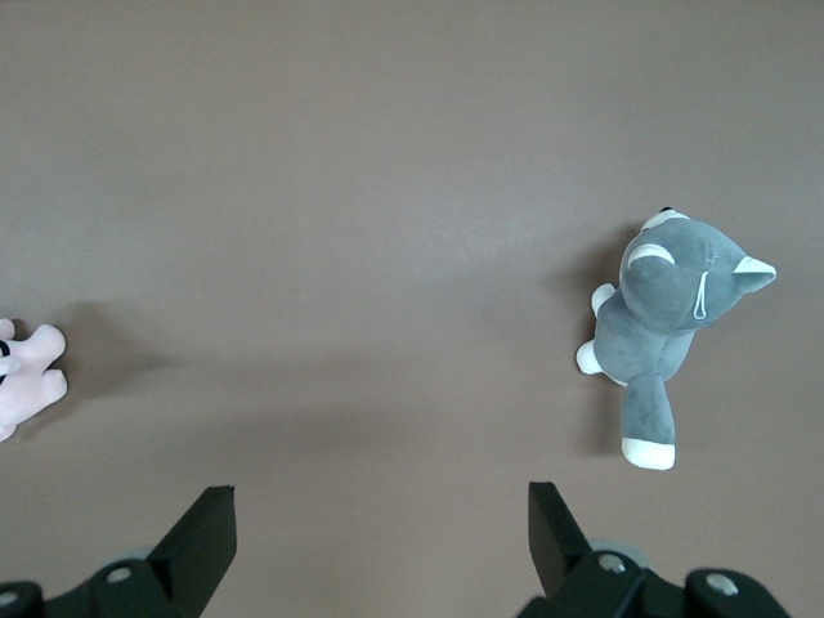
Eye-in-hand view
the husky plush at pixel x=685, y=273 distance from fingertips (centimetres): 41.5
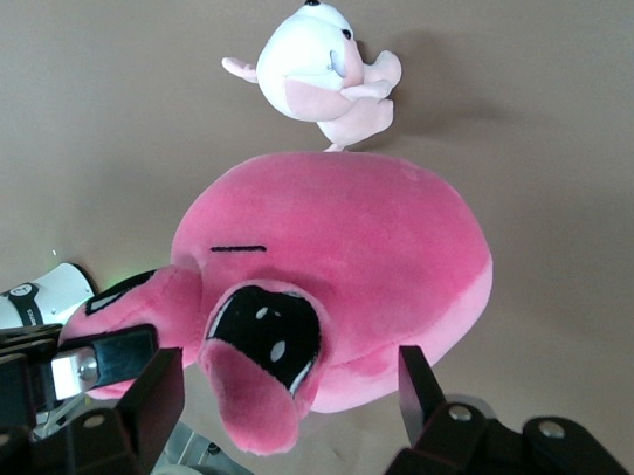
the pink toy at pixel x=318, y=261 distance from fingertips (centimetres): 4.2
